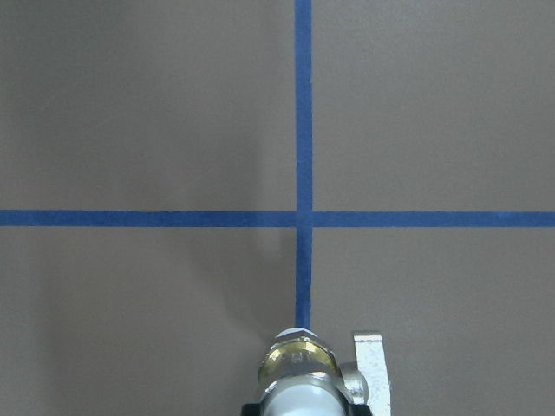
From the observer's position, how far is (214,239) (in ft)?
0.819

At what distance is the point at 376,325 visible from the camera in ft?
0.846

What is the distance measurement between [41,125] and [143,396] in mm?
180

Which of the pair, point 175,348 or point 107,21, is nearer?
point 107,21

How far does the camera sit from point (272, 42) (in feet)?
0.783

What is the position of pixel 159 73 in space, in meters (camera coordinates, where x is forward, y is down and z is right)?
(0.239, -0.081, -0.070)

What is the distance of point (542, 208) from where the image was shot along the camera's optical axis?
253 mm

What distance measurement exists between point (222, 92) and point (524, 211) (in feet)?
0.662

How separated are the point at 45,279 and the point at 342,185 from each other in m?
0.193

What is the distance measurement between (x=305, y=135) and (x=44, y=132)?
0.156 meters

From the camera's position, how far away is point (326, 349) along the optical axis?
204 mm

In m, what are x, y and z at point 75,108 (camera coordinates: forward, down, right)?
(0.239, -0.060, -0.120)

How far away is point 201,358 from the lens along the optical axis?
0.842 feet

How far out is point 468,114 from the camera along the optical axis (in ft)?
0.807

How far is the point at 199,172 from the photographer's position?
0.245m

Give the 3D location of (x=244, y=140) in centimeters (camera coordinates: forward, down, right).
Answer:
(24.4, -4.2, -2.0)

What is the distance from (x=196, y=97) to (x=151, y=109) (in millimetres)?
28

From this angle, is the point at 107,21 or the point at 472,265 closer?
the point at 107,21

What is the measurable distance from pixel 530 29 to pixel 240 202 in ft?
0.671

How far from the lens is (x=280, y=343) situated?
211mm
